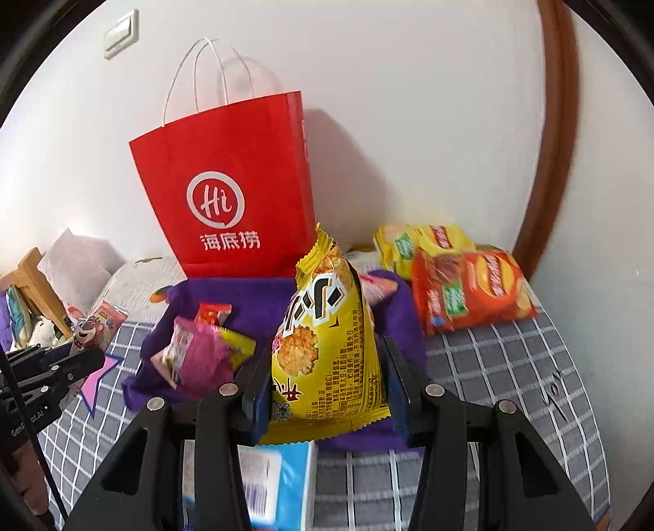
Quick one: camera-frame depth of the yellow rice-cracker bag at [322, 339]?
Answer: 7.8 centimeters or so.
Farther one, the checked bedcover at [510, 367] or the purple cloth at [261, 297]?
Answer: The farther one is the purple cloth.
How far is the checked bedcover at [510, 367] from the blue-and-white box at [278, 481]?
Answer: My estimate is 29.3 centimeters.
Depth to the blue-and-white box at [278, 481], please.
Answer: The depth is 14.1 centimeters.
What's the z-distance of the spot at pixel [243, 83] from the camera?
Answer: Close to 27.7 centimeters.
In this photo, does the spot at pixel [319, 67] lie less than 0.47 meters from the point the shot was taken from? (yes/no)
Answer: Yes.
